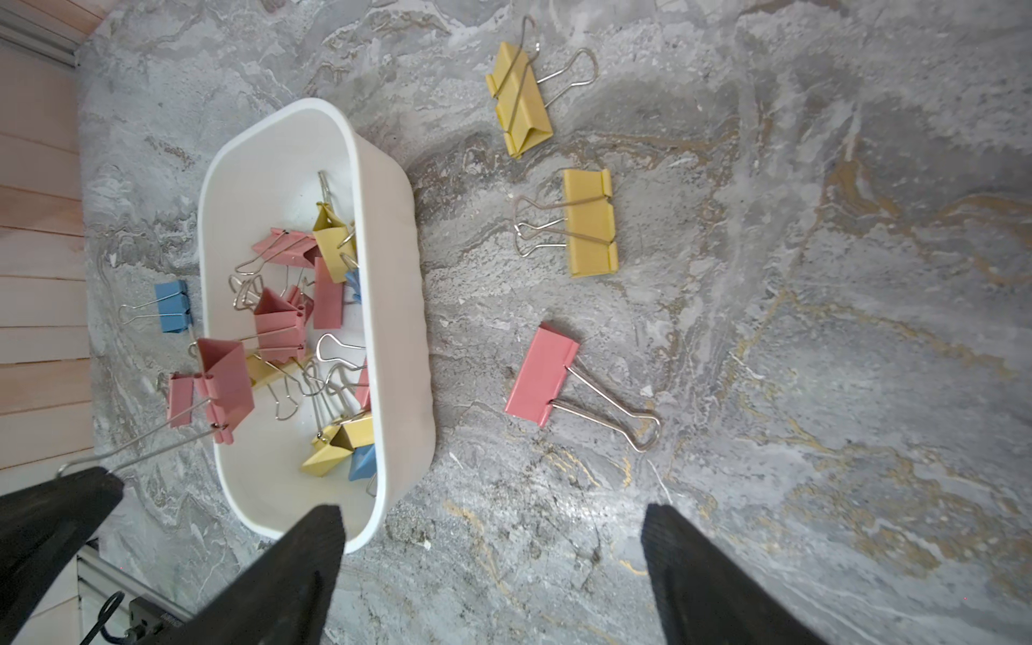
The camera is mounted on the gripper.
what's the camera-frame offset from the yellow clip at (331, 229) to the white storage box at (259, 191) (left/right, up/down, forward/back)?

left by 8 cm, up by 4 cm, forward by 5 cm

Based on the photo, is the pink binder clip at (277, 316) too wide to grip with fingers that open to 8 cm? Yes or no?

no

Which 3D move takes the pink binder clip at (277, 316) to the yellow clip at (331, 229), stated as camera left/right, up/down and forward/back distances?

right by 5 cm, up by 5 cm, back by 3 cm

